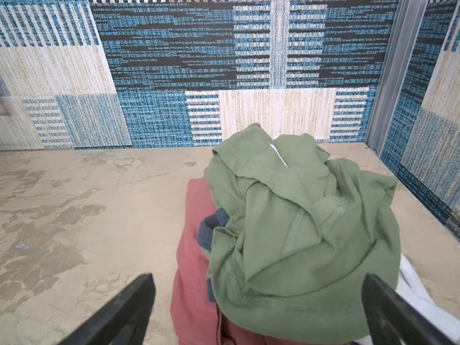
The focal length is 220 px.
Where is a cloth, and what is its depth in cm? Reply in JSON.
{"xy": [204, 331], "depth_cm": 16.8}
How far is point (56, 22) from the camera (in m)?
0.39
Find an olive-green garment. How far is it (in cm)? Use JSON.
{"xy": [311, 231], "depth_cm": 15.5}
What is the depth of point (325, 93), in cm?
46.8
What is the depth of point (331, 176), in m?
0.22
